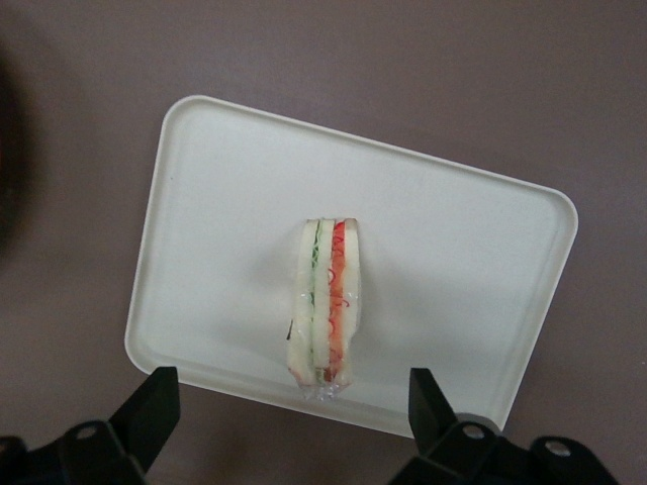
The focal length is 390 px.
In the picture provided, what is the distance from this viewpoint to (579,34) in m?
0.329

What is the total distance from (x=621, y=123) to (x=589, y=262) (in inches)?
4.89

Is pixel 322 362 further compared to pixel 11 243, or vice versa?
pixel 11 243

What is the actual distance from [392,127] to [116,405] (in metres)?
0.383

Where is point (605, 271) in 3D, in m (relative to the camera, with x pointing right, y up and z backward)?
(0.260, -0.022, -0.363)

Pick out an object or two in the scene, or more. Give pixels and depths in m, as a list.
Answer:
- pale white sandwich [326,303]: 0.312 m
- cream tray [455,263]: 0.363 m

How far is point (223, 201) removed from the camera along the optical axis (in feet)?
1.171

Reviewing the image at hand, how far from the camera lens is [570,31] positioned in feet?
1.079

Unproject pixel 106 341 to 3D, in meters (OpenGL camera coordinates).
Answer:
(-0.216, -0.092, -0.383)

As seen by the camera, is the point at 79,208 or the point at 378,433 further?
the point at 378,433

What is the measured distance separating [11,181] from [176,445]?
0.982 feet

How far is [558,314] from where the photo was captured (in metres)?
0.371

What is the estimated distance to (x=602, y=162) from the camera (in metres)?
0.346

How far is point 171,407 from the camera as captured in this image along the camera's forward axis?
0.470 ft

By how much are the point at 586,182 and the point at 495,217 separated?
86 millimetres

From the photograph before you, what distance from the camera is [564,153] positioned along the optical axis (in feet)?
1.133

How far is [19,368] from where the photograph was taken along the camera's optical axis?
15.34 inches

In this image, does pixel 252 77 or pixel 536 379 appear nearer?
pixel 252 77
